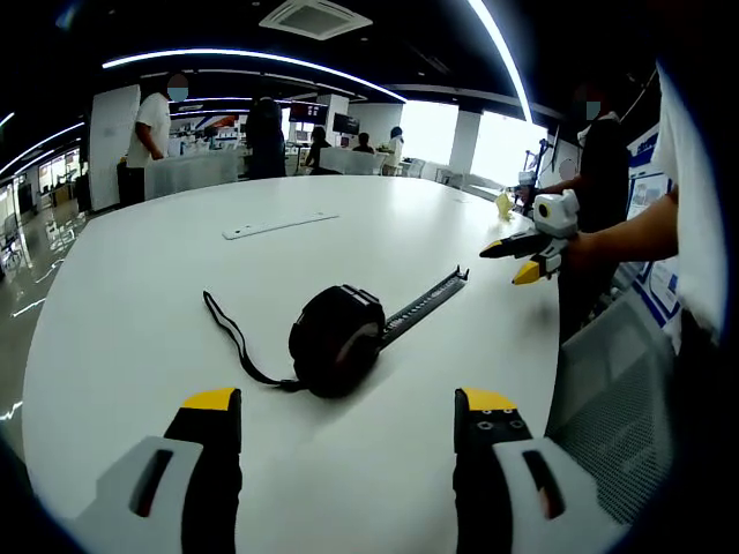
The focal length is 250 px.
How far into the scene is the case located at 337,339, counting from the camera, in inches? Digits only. 6.8
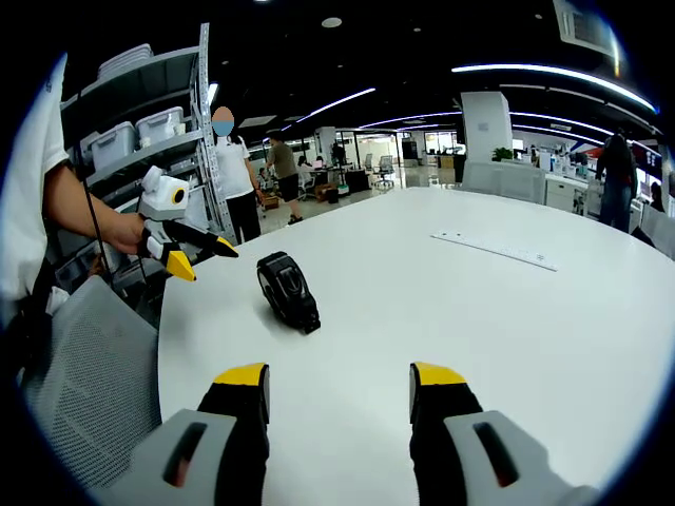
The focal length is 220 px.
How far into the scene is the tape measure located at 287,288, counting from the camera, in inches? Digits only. 10.0
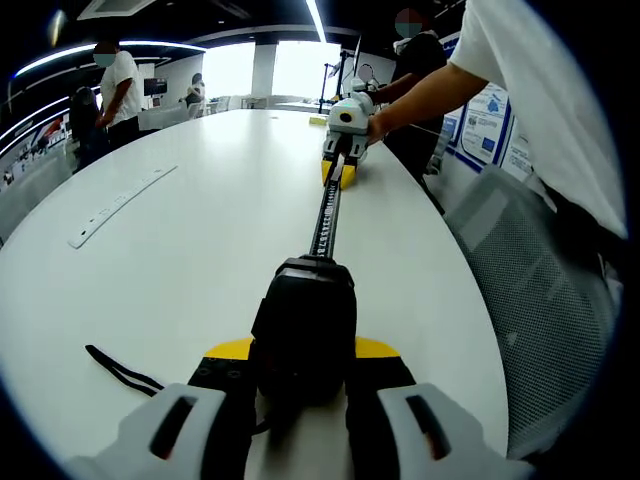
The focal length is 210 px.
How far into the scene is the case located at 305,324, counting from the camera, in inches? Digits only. 3.3
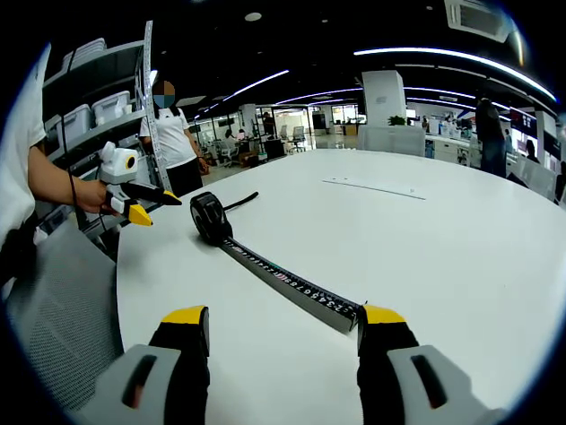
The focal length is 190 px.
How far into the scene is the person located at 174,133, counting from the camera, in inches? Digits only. 45.9
